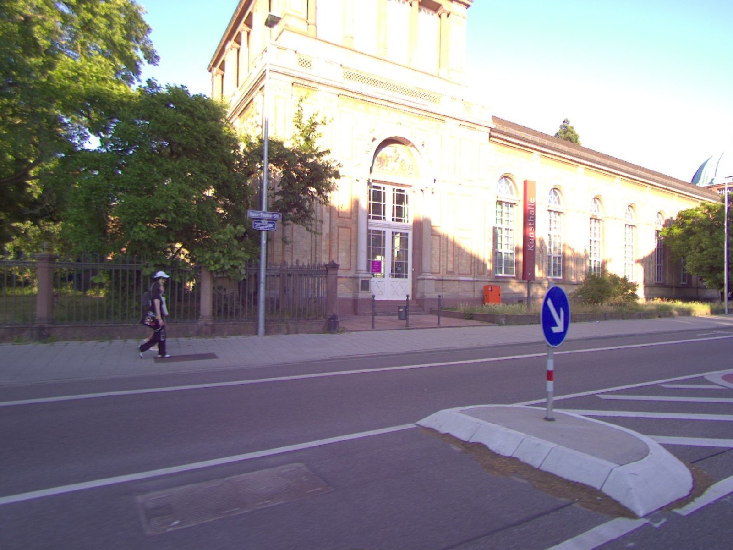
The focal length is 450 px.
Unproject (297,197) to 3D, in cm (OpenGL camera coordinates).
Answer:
(-237, 251, -1528)

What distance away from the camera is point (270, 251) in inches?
705

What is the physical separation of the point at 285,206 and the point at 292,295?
10.3 ft

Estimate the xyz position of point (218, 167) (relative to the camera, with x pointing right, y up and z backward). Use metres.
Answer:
(-3.90, 2.72, -11.85)

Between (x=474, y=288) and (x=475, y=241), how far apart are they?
2347mm

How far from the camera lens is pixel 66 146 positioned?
1063cm

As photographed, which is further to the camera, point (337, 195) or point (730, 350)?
point (337, 195)

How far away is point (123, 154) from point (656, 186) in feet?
132

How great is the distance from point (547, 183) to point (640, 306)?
924 cm

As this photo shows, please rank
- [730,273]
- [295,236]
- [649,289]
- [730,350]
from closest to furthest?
[730,350]
[295,236]
[730,273]
[649,289]

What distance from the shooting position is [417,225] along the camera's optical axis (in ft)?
71.4

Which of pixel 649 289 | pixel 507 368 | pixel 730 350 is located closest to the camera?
pixel 507 368

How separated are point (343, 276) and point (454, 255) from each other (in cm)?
648

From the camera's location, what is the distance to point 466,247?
924 inches

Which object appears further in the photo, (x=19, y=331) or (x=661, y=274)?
(x=661, y=274)

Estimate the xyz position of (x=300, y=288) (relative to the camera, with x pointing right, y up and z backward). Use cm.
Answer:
(-233, -46, -1584)

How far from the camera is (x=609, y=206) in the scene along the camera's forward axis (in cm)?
3340

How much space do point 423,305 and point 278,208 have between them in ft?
29.1

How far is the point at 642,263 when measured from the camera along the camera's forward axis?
36.2m

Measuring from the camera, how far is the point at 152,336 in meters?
9.41

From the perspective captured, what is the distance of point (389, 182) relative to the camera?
2139 centimetres

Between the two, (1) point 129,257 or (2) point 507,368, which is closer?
(2) point 507,368

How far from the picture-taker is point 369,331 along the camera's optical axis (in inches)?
535
